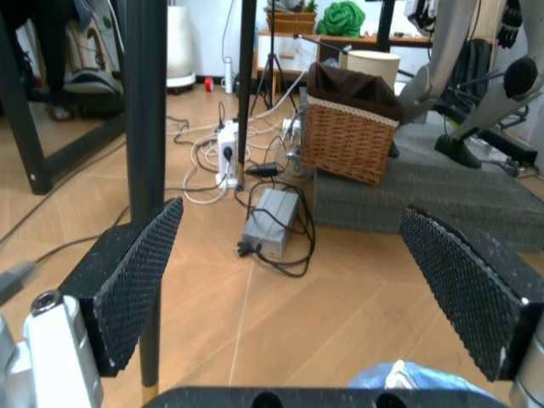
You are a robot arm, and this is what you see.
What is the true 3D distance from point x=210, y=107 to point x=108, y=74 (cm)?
64.9 centimetres
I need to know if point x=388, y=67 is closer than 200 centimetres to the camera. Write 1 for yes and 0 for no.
1
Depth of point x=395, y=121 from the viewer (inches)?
34.7 inches
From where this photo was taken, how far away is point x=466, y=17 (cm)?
84.3 centimetres
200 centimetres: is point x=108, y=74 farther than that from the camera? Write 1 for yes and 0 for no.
0
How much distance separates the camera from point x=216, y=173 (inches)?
49.4 inches
